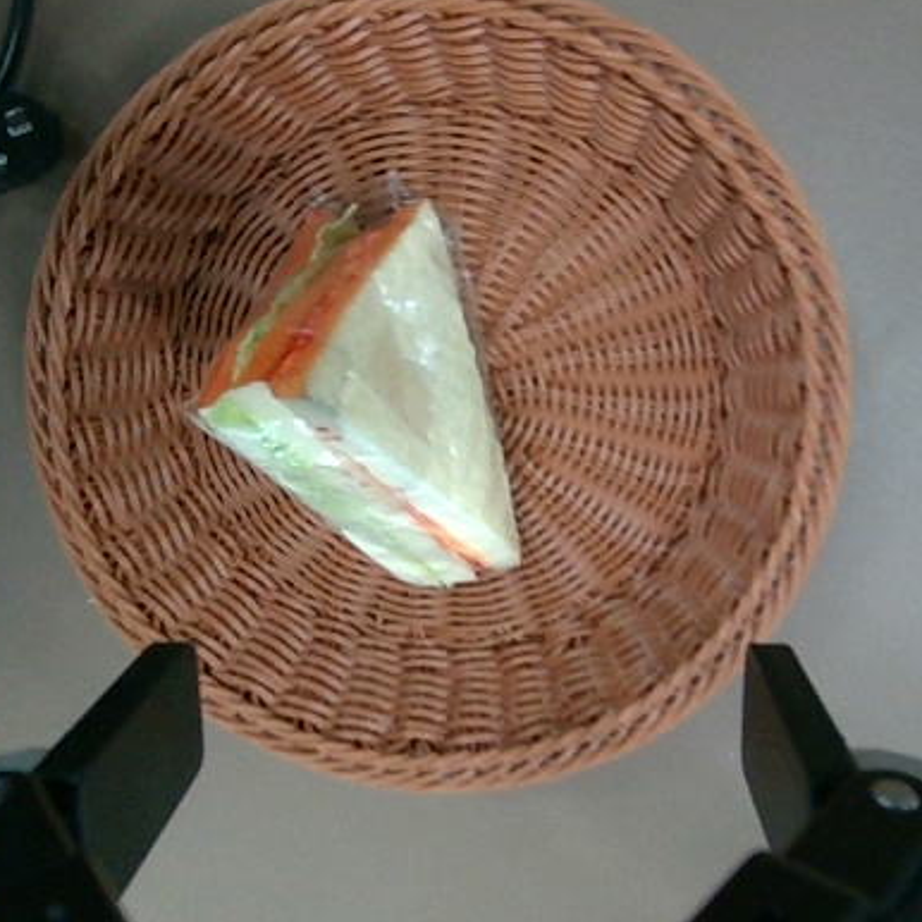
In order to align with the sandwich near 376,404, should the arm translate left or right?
left
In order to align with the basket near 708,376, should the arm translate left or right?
right
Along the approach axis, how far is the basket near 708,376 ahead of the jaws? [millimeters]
around 201 mm
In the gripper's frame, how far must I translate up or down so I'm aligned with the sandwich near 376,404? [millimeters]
22 mm up
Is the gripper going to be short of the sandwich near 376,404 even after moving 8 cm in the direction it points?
yes
